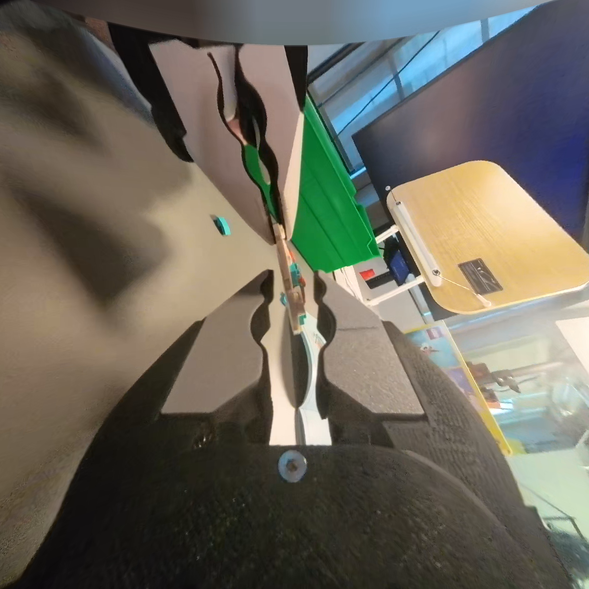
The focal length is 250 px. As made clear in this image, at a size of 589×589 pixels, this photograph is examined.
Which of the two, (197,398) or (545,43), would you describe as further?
(545,43)

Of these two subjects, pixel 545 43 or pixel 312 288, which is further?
pixel 545 43

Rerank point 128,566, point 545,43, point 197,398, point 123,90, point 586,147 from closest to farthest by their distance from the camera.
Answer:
point 128,566 < point 197,398 < point 123,90 < point 545,43 < point 586,147

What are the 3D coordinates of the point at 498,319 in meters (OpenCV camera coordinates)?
(3.685, 0.445, 4.454)

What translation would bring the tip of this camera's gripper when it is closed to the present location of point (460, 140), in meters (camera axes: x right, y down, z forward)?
(0.798, -0.727, 1.031)

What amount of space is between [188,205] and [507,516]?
0.754ft

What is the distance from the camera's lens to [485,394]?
4.63 meters

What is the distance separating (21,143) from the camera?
0.12 metres

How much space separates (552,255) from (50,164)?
24.44 inches

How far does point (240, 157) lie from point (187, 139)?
0.03m

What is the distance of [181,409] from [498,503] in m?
0.07

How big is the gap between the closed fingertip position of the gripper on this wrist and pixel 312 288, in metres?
0.21

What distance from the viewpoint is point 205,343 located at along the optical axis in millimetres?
85

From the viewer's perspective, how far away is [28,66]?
0.435 ft

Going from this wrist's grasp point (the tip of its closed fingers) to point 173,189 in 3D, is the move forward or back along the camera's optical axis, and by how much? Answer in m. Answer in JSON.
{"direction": "forward", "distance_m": 0.038}

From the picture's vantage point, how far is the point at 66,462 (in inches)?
3.43

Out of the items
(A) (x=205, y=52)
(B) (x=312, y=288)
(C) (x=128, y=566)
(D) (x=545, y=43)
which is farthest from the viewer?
(D) (x=545, y=43)

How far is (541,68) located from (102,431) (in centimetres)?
170.2

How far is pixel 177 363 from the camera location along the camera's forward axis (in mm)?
78

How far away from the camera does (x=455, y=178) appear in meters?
0.54

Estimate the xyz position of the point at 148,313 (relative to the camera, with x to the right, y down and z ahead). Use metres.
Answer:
(-0.080, 0.010, 0.135)

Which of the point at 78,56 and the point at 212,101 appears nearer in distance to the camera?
the point at 212,101

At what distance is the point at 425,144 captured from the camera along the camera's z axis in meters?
1.20

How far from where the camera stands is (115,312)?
12.1cm

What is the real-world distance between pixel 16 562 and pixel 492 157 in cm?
175.0

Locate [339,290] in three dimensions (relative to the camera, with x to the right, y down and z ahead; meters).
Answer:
(0.021, -0.002, 0.115)

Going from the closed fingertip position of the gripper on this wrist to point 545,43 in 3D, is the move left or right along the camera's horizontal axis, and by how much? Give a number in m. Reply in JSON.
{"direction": "right", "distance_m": 0.969}
